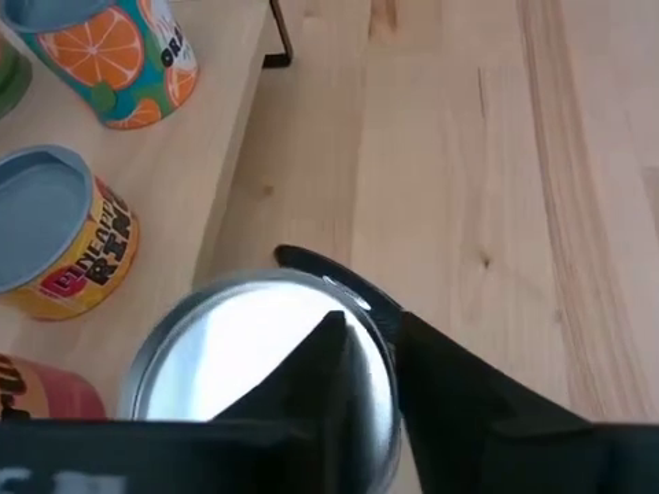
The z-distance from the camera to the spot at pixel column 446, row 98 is 25 centimetres.
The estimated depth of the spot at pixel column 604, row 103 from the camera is 24 centimetres.
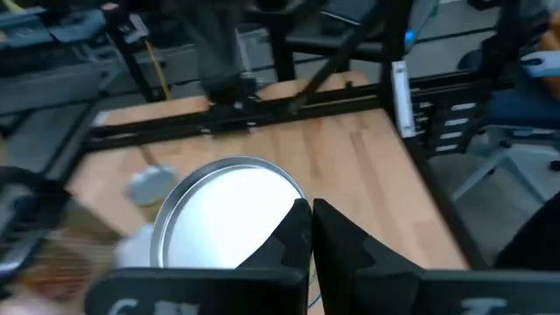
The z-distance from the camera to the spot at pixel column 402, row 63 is 56 centimetres.
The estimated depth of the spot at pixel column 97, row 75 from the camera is 296 centimetres.
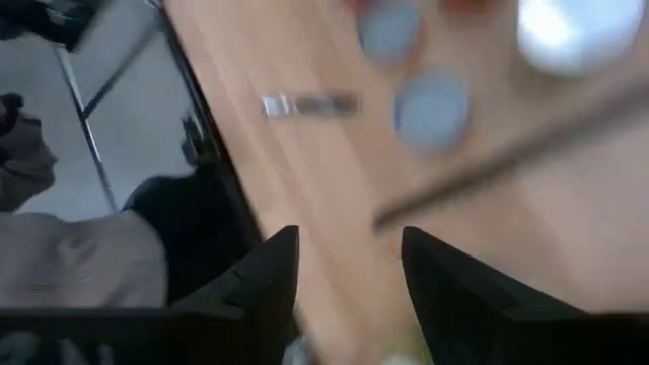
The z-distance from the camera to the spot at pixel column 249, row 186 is 52 centimetres.
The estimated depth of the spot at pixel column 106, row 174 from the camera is 180 centimetres.
